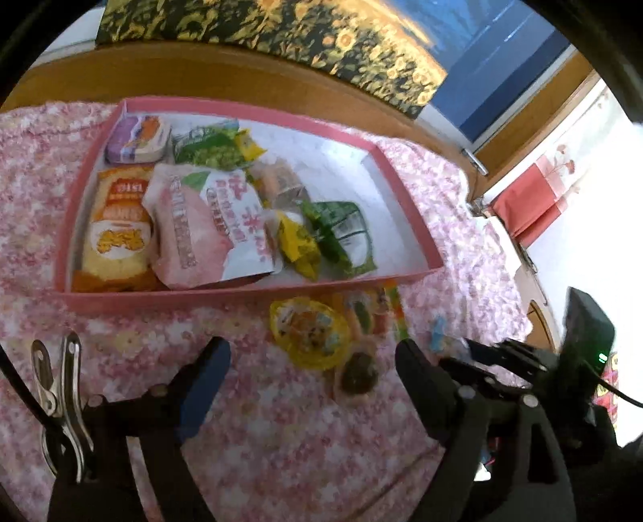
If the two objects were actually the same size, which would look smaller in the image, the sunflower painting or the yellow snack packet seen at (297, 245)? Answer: the sunflower painting
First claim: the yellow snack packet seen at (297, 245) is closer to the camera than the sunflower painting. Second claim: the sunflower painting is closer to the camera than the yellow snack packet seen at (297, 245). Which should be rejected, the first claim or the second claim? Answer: the second claim
